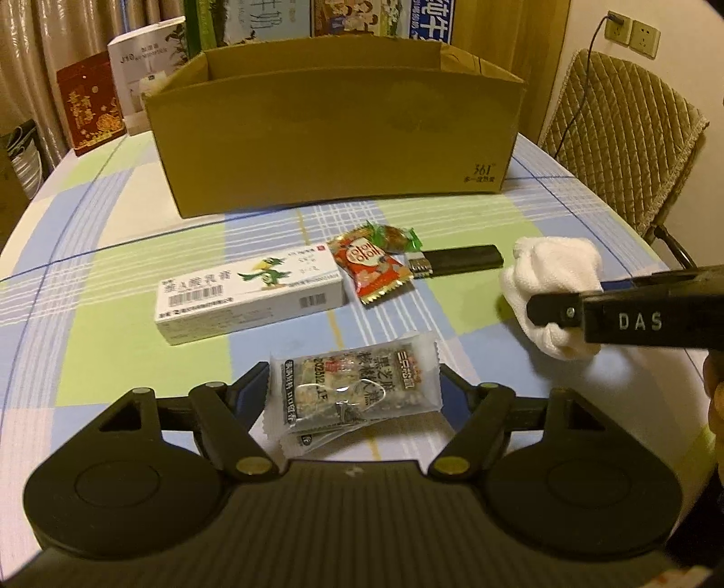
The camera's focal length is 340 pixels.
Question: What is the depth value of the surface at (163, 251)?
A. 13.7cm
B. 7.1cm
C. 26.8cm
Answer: C

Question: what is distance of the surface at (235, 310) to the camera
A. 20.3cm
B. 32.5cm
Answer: A

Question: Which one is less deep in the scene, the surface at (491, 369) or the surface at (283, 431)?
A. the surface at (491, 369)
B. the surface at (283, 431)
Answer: B

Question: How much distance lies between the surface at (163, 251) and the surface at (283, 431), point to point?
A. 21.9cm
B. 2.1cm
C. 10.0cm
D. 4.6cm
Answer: A

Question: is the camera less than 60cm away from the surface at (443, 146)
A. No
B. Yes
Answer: B

